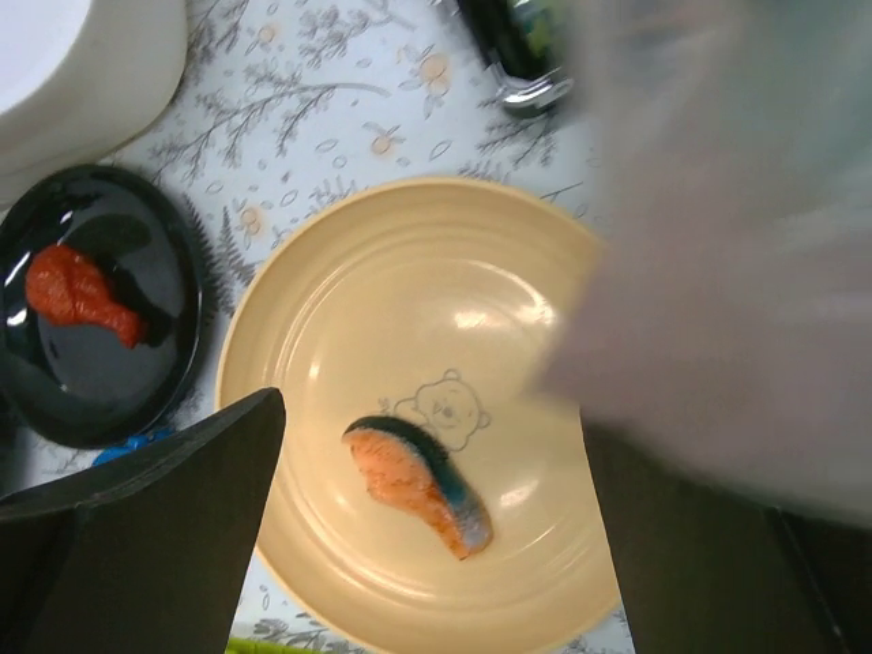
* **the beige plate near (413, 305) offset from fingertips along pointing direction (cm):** 8.4
